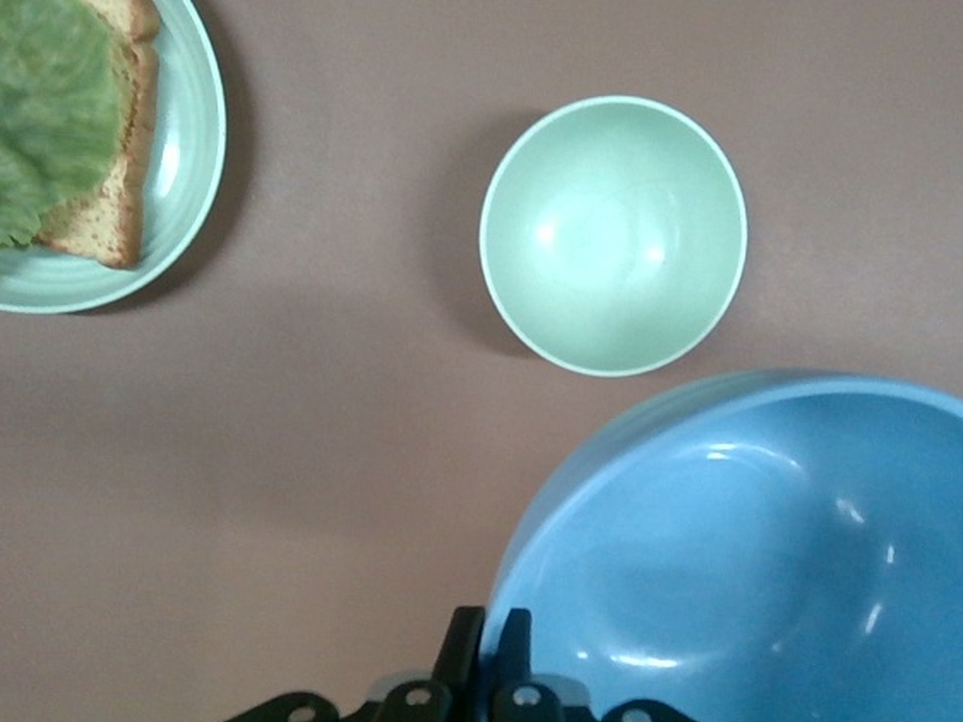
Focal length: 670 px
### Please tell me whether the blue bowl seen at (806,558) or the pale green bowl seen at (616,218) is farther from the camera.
The pale green bowl.

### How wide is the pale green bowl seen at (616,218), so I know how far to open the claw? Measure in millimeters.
134 mm.

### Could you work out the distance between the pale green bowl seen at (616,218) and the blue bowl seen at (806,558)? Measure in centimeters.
23.7 cm.

